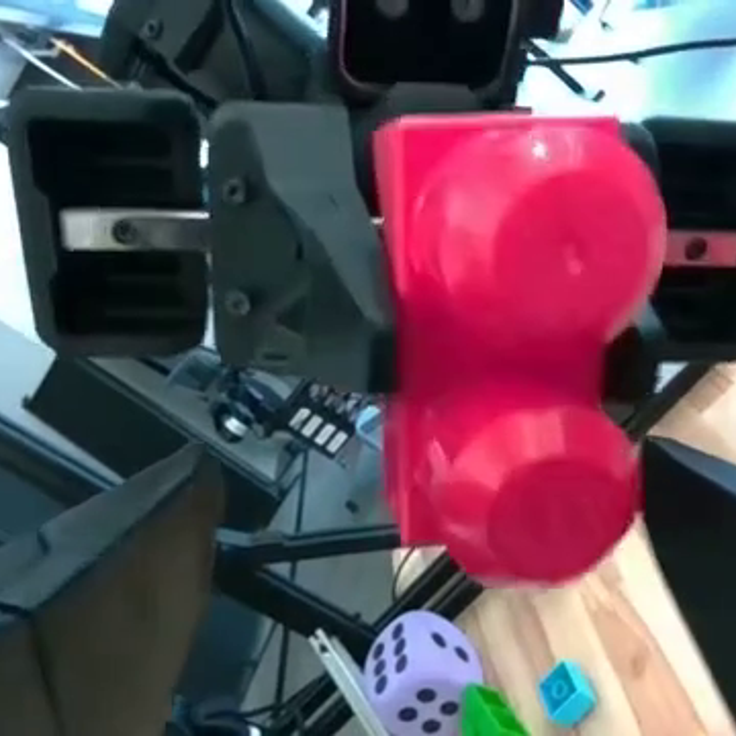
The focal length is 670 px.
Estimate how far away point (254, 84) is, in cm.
21.2
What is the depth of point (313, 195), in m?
0.120
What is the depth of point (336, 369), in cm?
10.2
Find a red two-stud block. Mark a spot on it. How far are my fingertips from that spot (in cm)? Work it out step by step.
Where the fingertips would meet: at (445, 478), depth ≈ 10.9 cm
Red two-stud block: at (522, 211), depth ≈ 7.5 cm
Ahead = object depth - fingertip depth = 7.5 - 10.9 = -3.4 cm
Right of the fingertips ≈ 0.5 cm
Down from the fingertips ≈ -3.6 cm
Total distance = √(ahead² + right² + down²) = √((-3.4)² + 0.5² + (-3.6)²) = 5.0 cm
